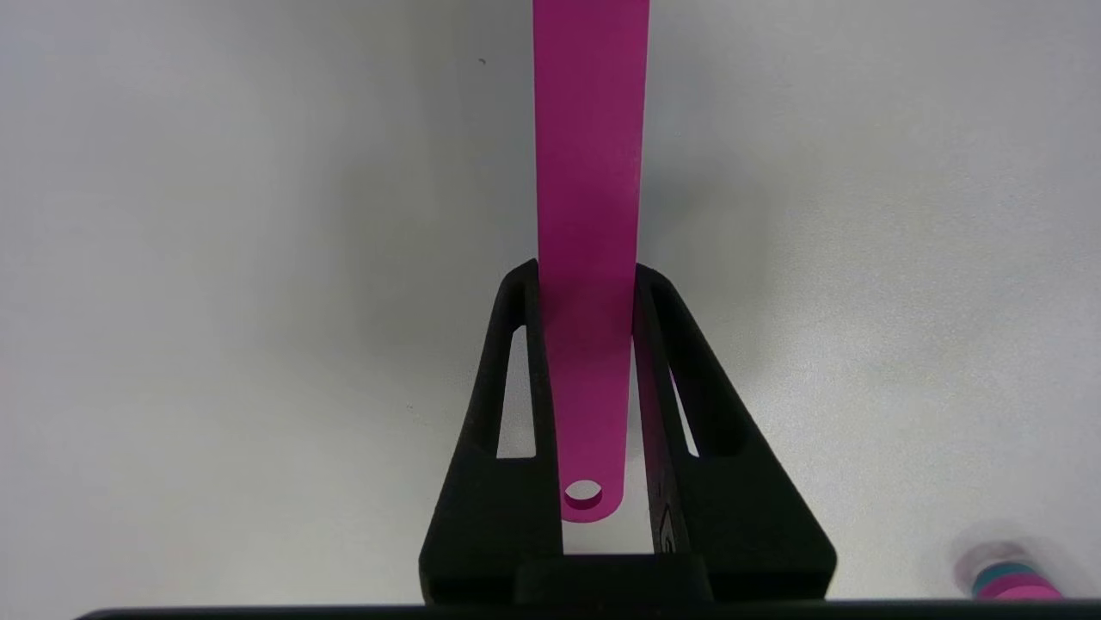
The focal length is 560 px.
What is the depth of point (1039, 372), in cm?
13.4
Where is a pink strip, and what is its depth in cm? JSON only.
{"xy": [590, 31], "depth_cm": 9.3}
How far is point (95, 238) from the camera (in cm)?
14.8
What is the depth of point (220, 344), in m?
0.154
